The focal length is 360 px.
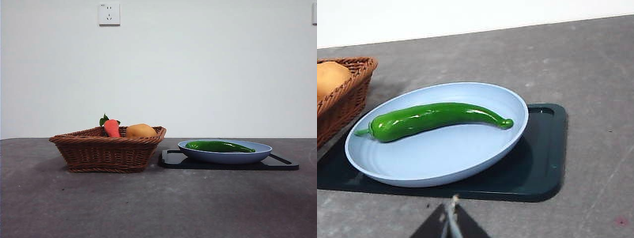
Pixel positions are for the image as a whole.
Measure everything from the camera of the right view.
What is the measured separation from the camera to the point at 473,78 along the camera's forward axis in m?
0.559

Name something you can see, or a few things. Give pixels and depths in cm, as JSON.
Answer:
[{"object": "glossy dark-green pepper", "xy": [436, 119], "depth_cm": 41.2}, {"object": "pale blue plate", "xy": [427, 163], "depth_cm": 36.6}, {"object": "black tray", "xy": [541, 161], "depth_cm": 34.6}]

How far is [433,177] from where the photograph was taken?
30.7cm

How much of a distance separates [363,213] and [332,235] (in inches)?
1.32

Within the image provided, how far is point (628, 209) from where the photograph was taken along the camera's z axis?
28.3 centimetres

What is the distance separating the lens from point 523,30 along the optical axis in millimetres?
728

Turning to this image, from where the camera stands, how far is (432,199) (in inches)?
12.82

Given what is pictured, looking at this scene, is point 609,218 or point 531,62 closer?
point 609,218

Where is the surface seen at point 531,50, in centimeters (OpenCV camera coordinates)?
(9.3, -11.6, 62.5)

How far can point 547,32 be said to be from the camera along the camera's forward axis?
69.1 centimetres

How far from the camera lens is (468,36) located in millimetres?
761

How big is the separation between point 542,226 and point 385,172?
16.9 cm

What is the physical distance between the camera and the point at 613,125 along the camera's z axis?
0.387 meters

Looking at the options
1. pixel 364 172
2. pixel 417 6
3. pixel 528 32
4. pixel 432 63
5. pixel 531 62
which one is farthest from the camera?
pixel 417 6

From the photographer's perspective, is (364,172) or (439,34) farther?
(439,34)

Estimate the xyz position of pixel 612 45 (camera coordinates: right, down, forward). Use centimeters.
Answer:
(20.8, -11.2, 57.6)

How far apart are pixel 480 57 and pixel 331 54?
387 mm

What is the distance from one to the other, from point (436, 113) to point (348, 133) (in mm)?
128
